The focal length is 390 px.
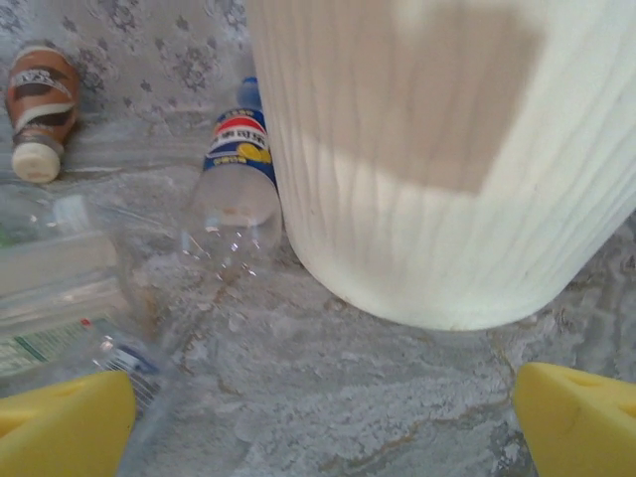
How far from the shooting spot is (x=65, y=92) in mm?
372

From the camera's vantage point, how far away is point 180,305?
0.248 meters

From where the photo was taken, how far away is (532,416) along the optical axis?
86 mm

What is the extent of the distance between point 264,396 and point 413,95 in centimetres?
16.5

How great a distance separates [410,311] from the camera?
0.725 feet

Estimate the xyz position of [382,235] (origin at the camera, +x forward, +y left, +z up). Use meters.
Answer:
(0.183, -0.029, 0.002)

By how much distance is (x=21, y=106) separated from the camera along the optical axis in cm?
34.4

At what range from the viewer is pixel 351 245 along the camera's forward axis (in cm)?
20.2

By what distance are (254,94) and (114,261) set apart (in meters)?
0.227

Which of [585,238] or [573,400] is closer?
[573,400]

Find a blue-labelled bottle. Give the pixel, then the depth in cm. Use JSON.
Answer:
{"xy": [238, 150], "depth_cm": 26.5}

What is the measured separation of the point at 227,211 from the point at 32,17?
34.1 cm

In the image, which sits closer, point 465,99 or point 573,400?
point 573,400

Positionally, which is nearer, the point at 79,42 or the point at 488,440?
the point at 488,440

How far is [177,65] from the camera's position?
1.396 ft

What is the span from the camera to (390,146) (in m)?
0.144

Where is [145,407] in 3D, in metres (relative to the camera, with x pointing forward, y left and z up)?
(0.202, 0.091, -0.089)

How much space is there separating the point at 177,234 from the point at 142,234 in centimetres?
2.7
